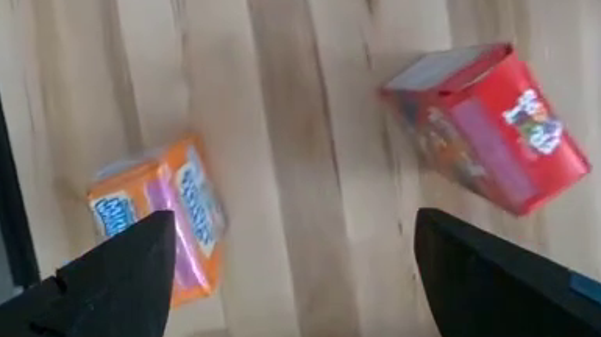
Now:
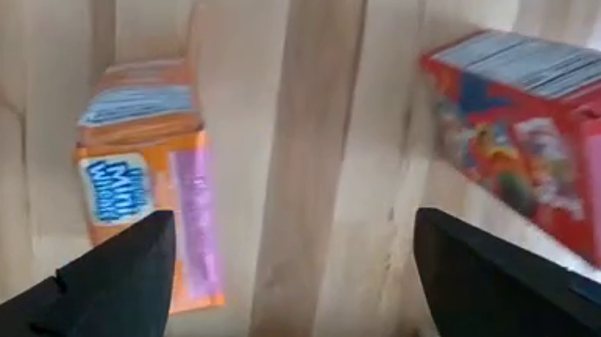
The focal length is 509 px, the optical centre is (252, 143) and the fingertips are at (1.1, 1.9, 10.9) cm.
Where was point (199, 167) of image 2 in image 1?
[164, 191]
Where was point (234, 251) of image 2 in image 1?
[270, 284]
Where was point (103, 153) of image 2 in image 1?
[102, 194]
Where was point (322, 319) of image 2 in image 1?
[368, 334]
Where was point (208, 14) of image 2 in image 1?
[201, 100]
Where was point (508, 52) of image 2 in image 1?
[427, 66]
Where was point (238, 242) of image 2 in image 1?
[271, 275]
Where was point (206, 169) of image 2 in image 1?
[170, 192]
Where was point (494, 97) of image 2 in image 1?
[413, 102]
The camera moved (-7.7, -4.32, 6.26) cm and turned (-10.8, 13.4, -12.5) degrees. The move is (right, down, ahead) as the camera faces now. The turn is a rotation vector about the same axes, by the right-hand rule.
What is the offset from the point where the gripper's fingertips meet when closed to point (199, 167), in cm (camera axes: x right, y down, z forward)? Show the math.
In image 1: (164, 191)
Lens distortion: small
With the camera's turn undone = (164, 191) rotated by (10.8, -13.4, 12.5) degrees = (35, 60)
Shift in x = 35 − 199 = -164 px
Pixels from centre = 35 − 252 = -217 px
Depth = (focal length × move right − pixels from centre × move ahead) ÷ shift = (509 × (-7.7) − (-217) × 6.26) ÷ (-164) = (-3919.3 − (-1358.42)) ÷ (-164) = -2560.88 ÷ (-164) = 15.6 cm
Right of the camera = (x − centre x) × depth ÷ focal length = (199 − 252) × 15.6 ÷ 509 = -1.6 cm
Down from the camera = (y − centre y) × depth ÷ focal length = (167 − 143) × 15.6 ÷ 509 = 0.7 cm
From the fingertips = (right, down, depth) − fingertips = (-1.6, 0.7, 15.6) − (1.1, 1.9, 10.9) = (-2.7, -1.2, 4.7) cm
Between the fingers? no
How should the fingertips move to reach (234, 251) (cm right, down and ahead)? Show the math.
In image 1: (270, 284)
Lens distortion: small
With the camera's turn undone = (270, 284) rotated by (10.8, -13.4, 12.5) degrees = (131, 175)
Shift in x = 131 − 234 = -103 px
Pixels from centre = 131 − 252 = -121 px
Depth = (focal length × move right − pixels from centre × move ahead) ÷ shift = (509 × (-7.7) − (-121) × 6.26) ÷ (-103) = (-3919.3 − (-757.46)) ÷ (-103) = -3161.84 ÷ (-103) = 30.7 cm
Right of the camera = (x − centre x) × depth ÷ focal length = (234 − 252) × 30.7 ÷ 509 = -1.1 cm
Down from the camera = (y − centre y) × depth ÷ focal length = (251 − 143) × 30.7 ÷ 509 = 6.5 cm
From the fingertips = (right, down, depth) − fingertips = (-1.1, 6.5, 30.7) − (1.1, 1.9, 10.9) = (-2.2, 4.6, 19.8) cm
Between the fingers? no
